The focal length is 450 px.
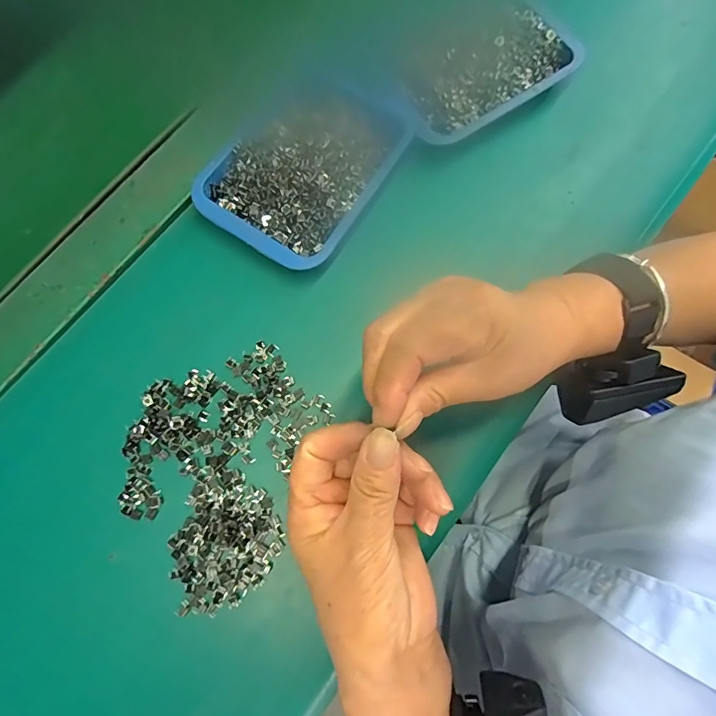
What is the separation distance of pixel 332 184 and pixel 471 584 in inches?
13.43

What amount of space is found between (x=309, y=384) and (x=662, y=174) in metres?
0.332

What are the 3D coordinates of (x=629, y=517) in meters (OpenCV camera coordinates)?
(0.147, 0.086, 0.241)

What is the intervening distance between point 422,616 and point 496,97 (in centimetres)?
35.9

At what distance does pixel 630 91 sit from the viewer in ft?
1.252

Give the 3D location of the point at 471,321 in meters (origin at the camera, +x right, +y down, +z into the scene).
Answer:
(0.050, -0.016, 0.196)

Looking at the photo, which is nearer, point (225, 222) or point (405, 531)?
point (405, 531)

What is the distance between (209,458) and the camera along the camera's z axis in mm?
305

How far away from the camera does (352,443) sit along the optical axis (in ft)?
0.713

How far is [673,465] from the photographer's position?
238mm

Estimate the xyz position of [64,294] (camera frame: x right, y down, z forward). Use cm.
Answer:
(-21.8, -4.7, 33.2)

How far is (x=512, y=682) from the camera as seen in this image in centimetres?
21.5

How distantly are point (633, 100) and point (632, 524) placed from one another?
34.9cm

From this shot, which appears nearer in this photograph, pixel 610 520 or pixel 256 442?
pixel 610 520

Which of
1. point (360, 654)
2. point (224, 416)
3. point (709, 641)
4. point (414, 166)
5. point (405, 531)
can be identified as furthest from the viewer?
point (414, 166)

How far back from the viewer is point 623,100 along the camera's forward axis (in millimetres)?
378

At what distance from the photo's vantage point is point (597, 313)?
24.5 centimetres

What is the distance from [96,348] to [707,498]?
0.394m

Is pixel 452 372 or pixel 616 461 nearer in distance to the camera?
pixel 452 372

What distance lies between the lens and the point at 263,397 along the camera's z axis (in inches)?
12.37

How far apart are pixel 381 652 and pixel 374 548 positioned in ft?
0.151

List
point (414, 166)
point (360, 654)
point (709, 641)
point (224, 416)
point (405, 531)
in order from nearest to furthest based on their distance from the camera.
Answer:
point (709, 641) < point (360, 654) < point (405, 531) < point (224, 416) < point (414, 166)

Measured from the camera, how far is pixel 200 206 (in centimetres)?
33.0
